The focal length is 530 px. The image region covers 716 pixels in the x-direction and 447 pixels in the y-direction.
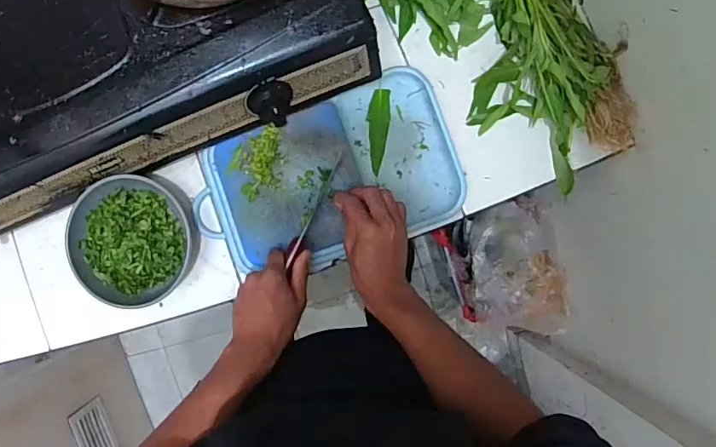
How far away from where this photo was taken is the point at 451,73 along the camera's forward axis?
0.688 m

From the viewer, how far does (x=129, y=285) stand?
0.612 meters

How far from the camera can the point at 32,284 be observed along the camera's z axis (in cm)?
63.9

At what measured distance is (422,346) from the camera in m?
0.507

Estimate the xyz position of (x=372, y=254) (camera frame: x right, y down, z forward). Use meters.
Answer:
(0.016, 0.034, 0.579)

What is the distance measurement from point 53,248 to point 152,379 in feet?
3.255

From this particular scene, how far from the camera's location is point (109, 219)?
1.965ft

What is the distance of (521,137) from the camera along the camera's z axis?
2.269 feet

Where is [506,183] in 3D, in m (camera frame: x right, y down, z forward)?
(0.201, -0.049, 0.687)

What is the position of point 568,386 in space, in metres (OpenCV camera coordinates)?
(0.510, 0.381, 1.127)

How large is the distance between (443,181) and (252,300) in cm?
28.8

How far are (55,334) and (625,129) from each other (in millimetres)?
859

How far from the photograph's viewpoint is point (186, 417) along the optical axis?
48.0cm

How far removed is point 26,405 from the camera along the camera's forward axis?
2.826 feet

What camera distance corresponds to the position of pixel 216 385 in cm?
50.7

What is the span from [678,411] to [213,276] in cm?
78.9
